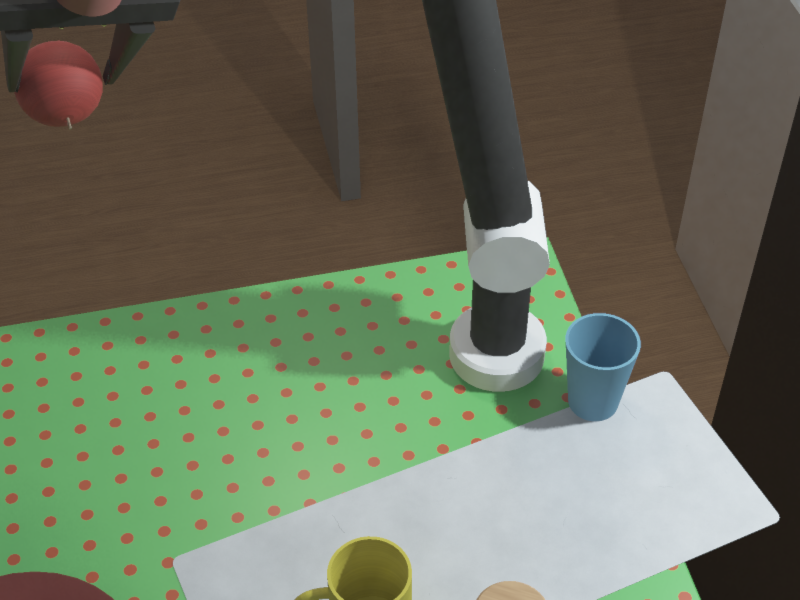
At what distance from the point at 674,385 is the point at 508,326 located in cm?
19.5

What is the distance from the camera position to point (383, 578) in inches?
48.16

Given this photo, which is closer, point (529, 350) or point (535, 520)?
point (535, 520)

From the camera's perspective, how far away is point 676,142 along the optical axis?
2.954 meters

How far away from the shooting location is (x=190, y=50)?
125.36 inches

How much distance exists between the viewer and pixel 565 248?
8.979ft

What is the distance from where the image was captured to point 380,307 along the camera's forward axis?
4.919ft

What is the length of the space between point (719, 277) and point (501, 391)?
1.220 m

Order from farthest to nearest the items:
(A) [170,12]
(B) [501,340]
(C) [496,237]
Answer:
(B) [501,340]
(C) [496,237]
(A) [170,12]

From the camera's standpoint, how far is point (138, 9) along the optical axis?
1.077m

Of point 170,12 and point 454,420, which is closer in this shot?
point 170,12

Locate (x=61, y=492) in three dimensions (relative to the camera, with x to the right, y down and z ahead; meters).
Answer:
(-0.333, 0.189, 1.335)

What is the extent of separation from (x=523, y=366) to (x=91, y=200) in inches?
65.32

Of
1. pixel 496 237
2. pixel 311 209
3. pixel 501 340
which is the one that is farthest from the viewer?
pixel 311 209

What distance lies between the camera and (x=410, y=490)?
1.334m

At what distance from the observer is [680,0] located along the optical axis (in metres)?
3.308

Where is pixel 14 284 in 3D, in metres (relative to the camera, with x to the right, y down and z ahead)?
(-0.760, -0.031, 2.677)

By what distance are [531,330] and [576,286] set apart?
4.120 feet

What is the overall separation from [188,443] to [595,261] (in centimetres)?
148.4

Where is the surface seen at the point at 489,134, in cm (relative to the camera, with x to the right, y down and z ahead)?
(7.8, -14.4, 118.3)

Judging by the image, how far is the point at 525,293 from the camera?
1.349 m

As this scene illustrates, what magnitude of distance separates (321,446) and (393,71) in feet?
6.172

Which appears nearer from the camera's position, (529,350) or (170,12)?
(170,12)
